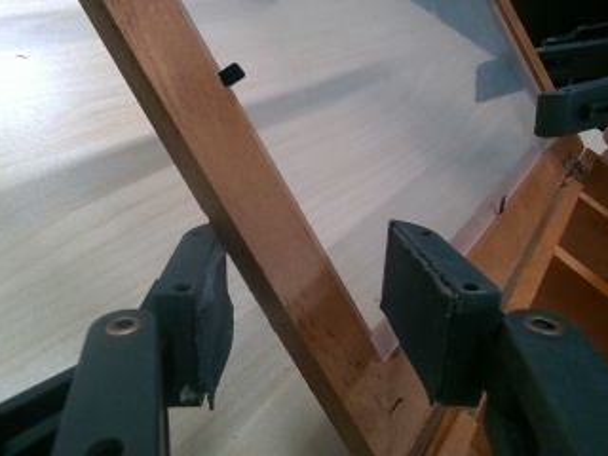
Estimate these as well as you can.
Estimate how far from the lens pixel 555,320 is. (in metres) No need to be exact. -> 0.07
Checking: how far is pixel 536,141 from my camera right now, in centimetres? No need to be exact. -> 24
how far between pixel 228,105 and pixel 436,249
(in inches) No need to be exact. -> 2
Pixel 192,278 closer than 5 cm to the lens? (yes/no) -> No
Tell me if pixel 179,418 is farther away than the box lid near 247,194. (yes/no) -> Yes
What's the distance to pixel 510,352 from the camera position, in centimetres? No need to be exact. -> 7
